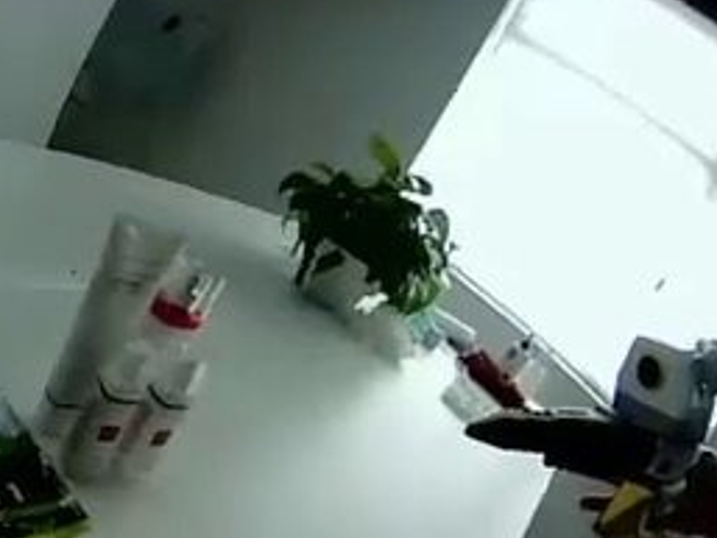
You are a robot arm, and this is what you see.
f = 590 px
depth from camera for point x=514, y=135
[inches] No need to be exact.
approximately 105 inches
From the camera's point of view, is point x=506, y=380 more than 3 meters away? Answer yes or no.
no
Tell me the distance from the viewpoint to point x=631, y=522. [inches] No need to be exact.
approximately 12 inches
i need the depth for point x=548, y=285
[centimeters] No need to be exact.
approximately 255 centimeters
